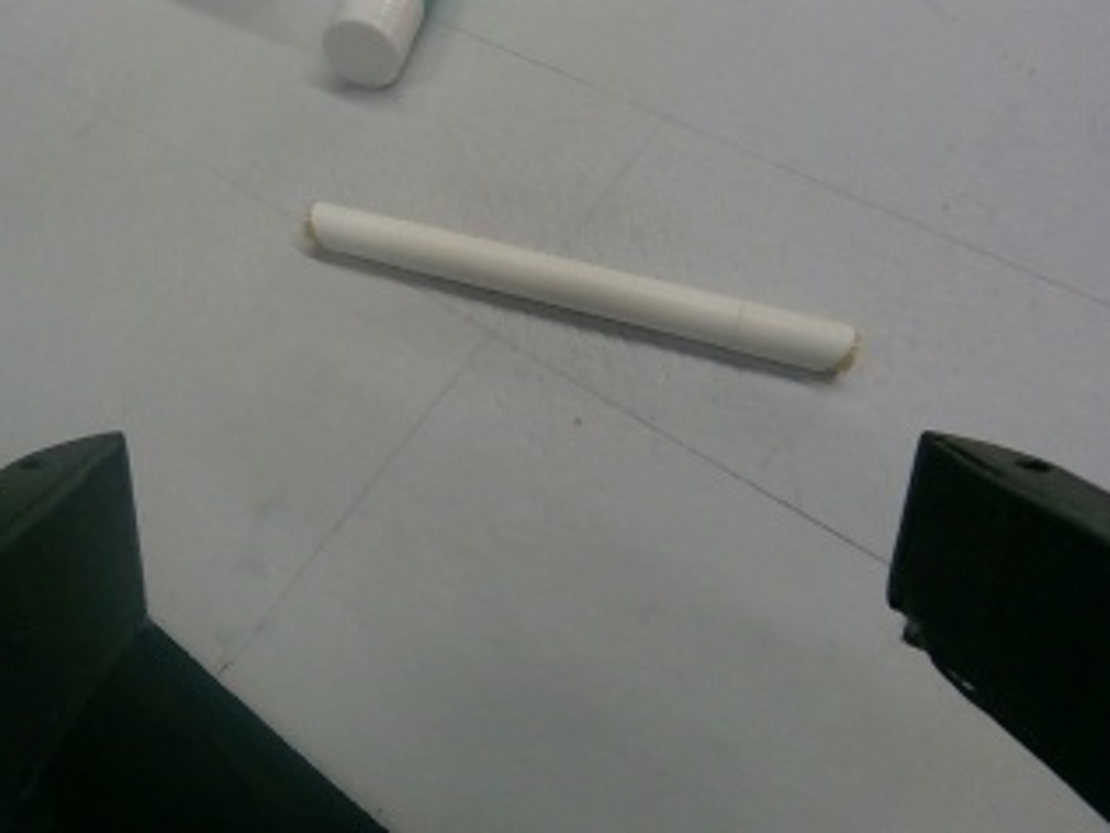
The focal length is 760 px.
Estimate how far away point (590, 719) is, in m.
0.164
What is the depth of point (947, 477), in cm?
8.1
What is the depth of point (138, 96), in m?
0.261
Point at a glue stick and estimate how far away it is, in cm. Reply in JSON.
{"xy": [358, 36], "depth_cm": 23.2}
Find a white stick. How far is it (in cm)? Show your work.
Position in the image: (803, 341)
Opposite edges: (311, 224), (856, 353)
Apparent span = √((856 − 311)² + (353 − 224)²) = 560 px
True span ≈ 14.6 cm
Distance = focal length × true span ÷ apparent span = 760 × 14.6 ÷ 560 = 19.8 cm
